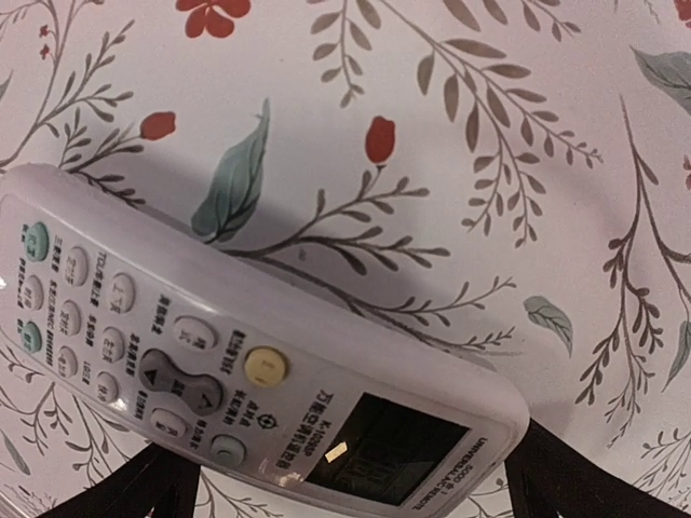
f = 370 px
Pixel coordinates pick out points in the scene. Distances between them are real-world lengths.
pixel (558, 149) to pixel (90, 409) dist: 6.1 inches.
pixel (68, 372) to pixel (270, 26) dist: 3.5 inches.
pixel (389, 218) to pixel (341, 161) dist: 0.6 inches.
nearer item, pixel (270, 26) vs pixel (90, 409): Pixel (270, 26).
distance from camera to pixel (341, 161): 2.9 inches.
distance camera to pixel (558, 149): 2.8 inches.
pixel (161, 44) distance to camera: 2.6 inches.
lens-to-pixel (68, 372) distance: 2.5 inches.
